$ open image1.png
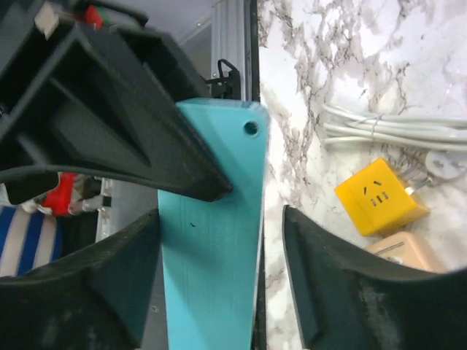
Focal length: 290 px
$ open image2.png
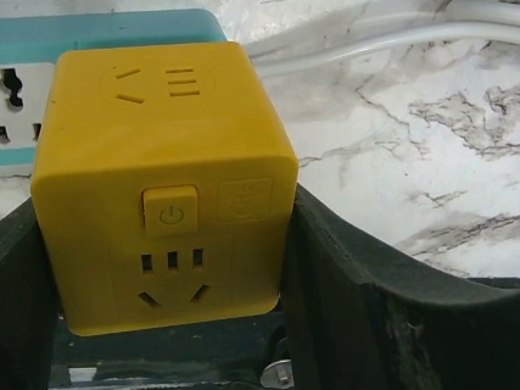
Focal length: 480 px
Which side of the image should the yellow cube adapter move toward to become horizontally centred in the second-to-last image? Left
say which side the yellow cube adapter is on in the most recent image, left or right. Left
